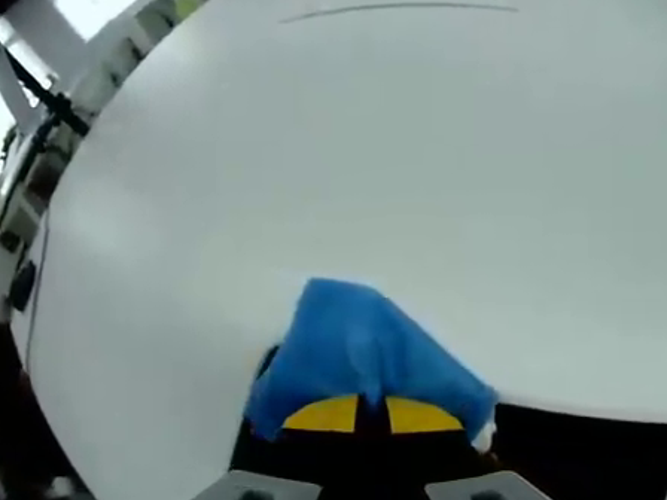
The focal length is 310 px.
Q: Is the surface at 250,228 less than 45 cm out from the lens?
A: yes
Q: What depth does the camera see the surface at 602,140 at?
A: 13.9 cm, roughly.
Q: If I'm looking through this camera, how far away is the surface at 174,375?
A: It's about 17.4 cm away.
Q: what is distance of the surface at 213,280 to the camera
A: 19.2 cm, roughly.
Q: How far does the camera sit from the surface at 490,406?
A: It's about 10.0 cm away.
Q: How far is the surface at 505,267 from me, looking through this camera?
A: Around 13.6 cm.
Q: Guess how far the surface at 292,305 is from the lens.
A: I'd say 16.6 cm.
